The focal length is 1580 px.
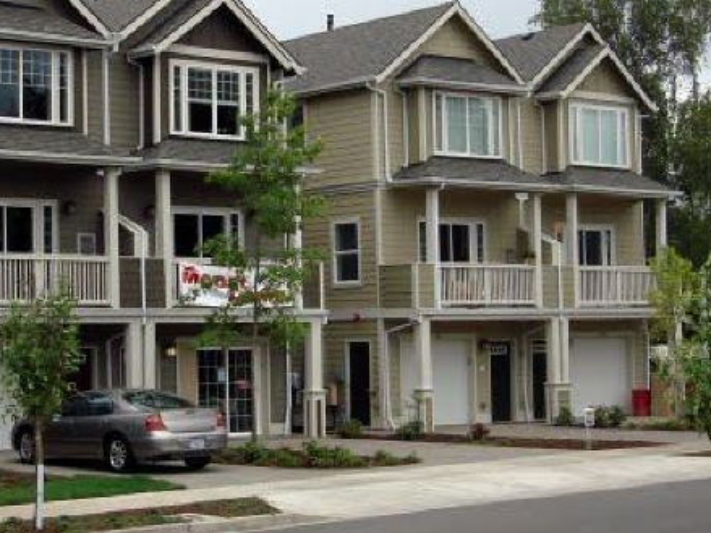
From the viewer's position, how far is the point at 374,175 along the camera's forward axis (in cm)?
3868

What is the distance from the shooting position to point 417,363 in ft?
126

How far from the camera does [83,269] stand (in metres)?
32.0

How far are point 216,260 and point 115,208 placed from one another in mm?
4324

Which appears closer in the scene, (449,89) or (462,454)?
(462,454)

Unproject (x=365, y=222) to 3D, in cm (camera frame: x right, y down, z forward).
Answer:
(24, -108, 3909)

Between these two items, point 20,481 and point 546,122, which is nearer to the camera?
point 20,481

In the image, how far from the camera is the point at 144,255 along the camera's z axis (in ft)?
108

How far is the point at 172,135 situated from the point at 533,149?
11993mm

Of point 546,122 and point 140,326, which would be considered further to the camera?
point 546,122

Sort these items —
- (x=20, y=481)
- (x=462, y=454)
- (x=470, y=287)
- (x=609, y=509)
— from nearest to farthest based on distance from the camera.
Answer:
(x=609, y=509) → (x=20, y=481) → (x=462, y=454) → (x=470, y=287)

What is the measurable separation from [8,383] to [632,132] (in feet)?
93.7

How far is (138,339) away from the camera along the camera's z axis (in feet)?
107

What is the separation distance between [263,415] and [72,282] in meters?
6.93

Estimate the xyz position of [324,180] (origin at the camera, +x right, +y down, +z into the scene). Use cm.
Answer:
(-78, -217, 3992)

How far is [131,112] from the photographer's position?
34.7 m

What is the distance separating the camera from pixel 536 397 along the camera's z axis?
4262 cm

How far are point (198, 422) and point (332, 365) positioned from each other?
1322cm

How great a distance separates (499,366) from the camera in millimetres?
42291

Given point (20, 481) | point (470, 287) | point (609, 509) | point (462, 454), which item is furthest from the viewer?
point (470, 287)

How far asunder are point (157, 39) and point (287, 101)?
20.7 feet

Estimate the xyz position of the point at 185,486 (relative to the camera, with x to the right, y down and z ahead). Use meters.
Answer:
(-2.60, 3.36, 24.14)

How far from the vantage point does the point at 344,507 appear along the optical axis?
71.1 ft
